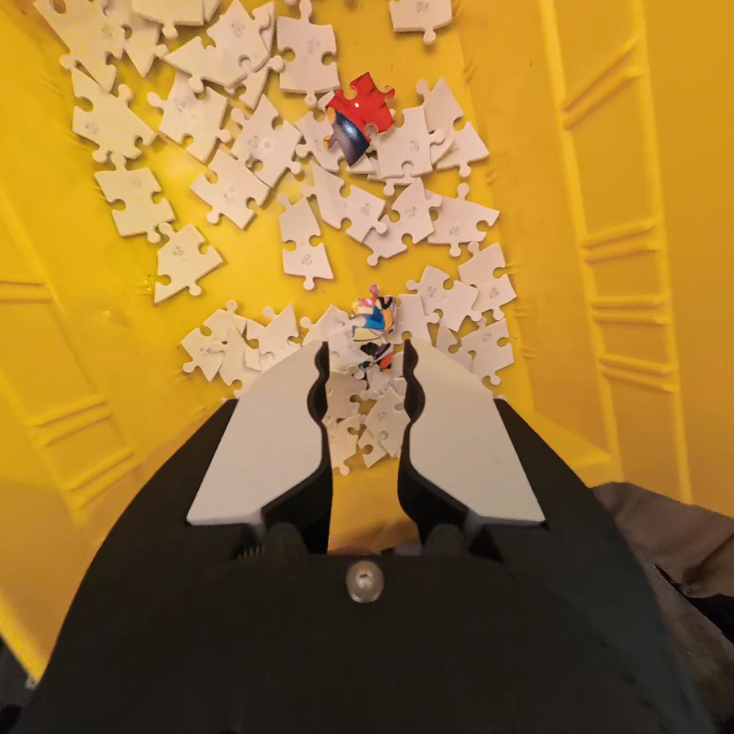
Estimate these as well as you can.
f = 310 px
1. Tell me the distance from the viewpoint to the spot at pixel (670, 405). I need it in centimetres. Leave out the unit.
10.4
2. Tell me the distance from the viewpoint to the spot at pixel (441, 30). I need it in centimetres. Leave out the unit.
14.1
3. Tell me the distance from the viewpoint to the spot at pixel (9, 368). I need it in centimetres. Leave out the unit.
9.5
4. Tell me the distance from the viewpoint to the spot at pixel (301, 344). I need it in centimetres. Leave out the unit.
16.7
5. Tell me the distance from the viewpoint to the spot at pixel (47, 511). I need it in centimetres. Leave out the unit.
9.4
6. Tell me the distance from the viewpoint to the spot at pixel (4, 721). I need it in centimetres. Leave out the unit.
16.3
